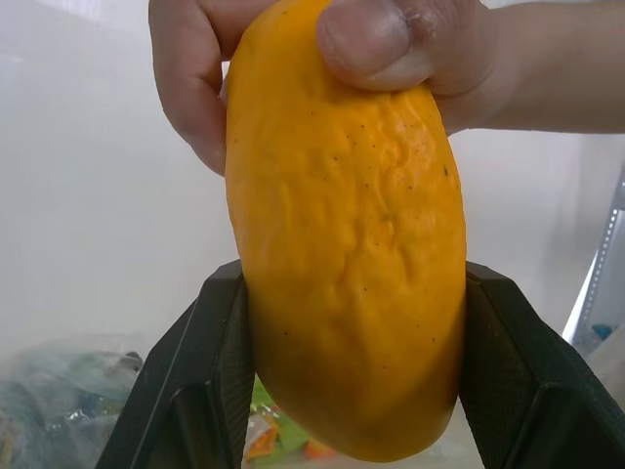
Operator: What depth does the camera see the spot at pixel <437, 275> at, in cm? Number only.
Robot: 7.1
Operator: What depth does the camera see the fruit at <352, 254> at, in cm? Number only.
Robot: 6.7
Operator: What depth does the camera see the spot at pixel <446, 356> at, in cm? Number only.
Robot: 7.5
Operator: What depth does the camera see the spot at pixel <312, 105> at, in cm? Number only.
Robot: 7.0
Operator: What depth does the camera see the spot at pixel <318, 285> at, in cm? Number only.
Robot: 6.9
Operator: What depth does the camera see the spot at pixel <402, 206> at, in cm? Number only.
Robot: 6.9
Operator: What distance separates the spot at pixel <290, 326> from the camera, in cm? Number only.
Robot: 7.3
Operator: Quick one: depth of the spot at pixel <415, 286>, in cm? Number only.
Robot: 6.9
